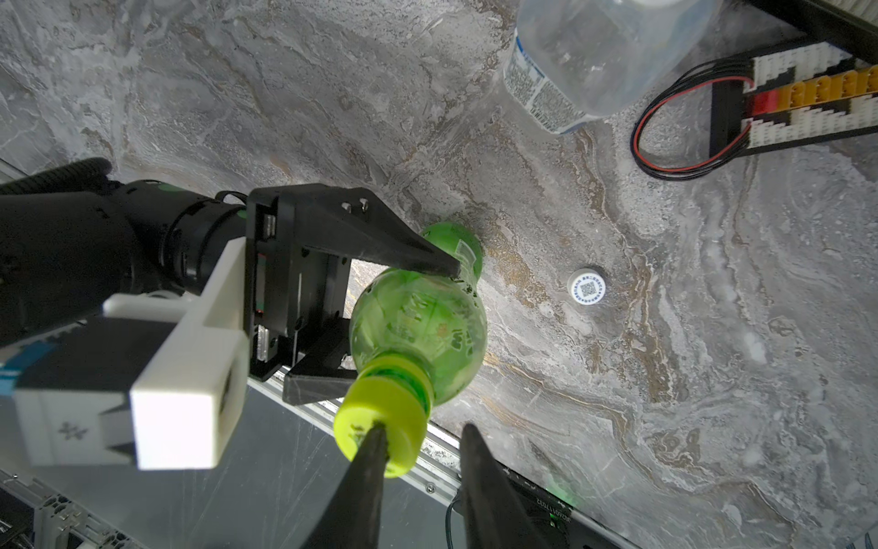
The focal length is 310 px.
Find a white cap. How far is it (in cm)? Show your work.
Pixel: (586, 287)
Edges: (573, 273), (600, 300)
Apparent size = sqrt((600 - 573)^2 + (300 - 273)^2) = 38 px
Physical size: about 3.3 cm
Depth = focal length * physical size / apparent size = 310 * 3.3 / 38 = 26.9 cm
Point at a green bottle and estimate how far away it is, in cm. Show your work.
Pixel: (419, 323)
Edges: (354, 307), (467, 384)
Apparent size = sqrt((467 - 354)^2 + (384 - 307)^2) = 137 px
Physical size: about 6.2 cm
Depth = focal length * physical size / apparent size = 310 * 6.2 / 137 = 14.0 cm
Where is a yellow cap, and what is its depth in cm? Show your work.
Pixel: (379, 401)
Edges: (347, 393), (426, 432)
Apparent size = sqrt((426 - 347)^2 + (432 - 393)^2) = 88 px
Physical size: about 2.8 cm
Depth = focal length * physical size / apparent size = 310 * 2.8 / 88 = 9.9 cm
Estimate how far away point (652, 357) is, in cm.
29.9
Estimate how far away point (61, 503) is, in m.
0.52
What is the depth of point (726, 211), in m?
0.26
